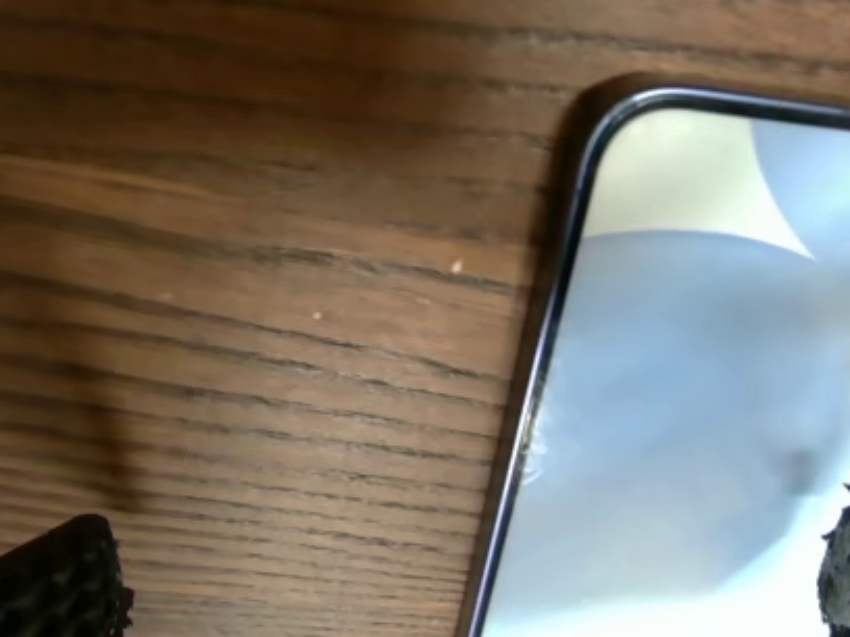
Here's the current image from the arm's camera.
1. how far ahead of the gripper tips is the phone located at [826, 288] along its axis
12 millimetres
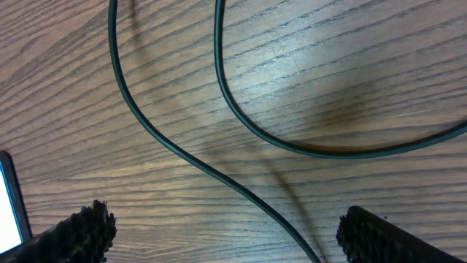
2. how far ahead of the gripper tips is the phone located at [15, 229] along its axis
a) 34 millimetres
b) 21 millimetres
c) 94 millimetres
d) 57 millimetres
c
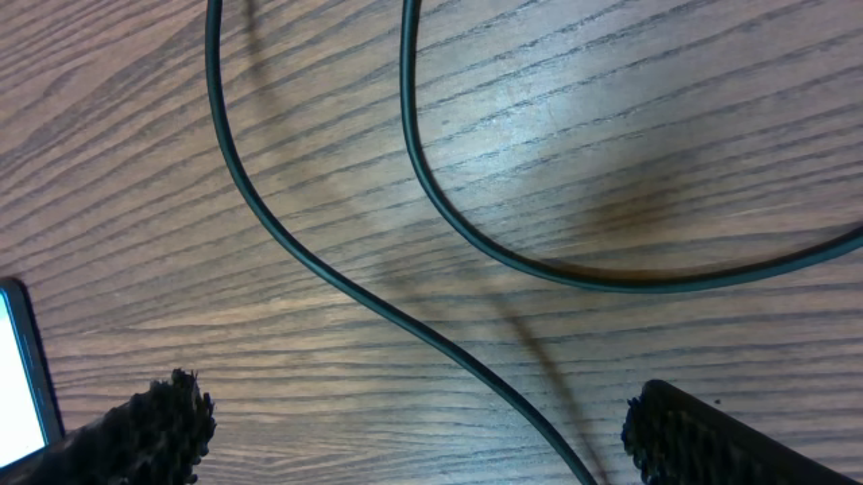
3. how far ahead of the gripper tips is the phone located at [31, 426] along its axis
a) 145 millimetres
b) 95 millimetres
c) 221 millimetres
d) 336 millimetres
b
